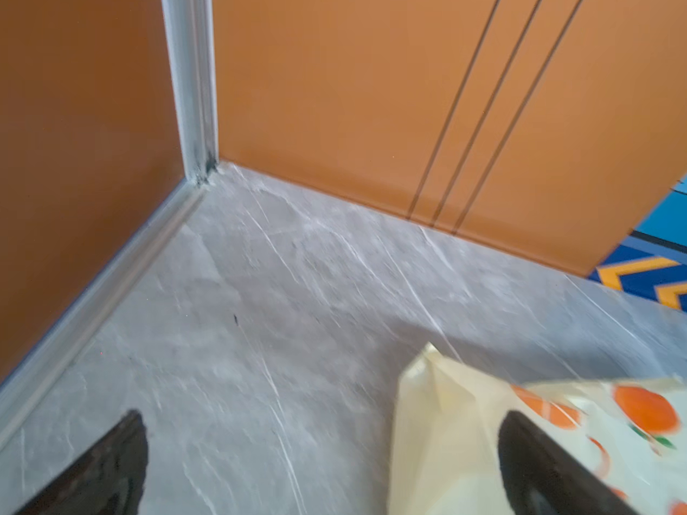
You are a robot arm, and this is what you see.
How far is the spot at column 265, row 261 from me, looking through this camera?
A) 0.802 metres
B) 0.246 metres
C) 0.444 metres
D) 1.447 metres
C)
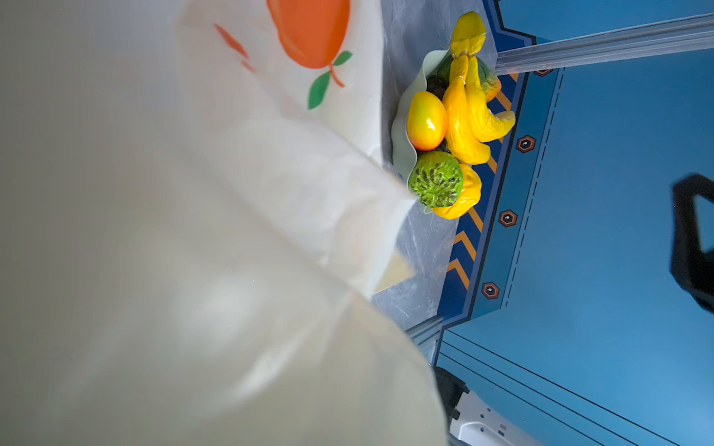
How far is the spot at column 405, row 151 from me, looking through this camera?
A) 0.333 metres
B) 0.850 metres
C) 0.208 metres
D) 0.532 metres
A)
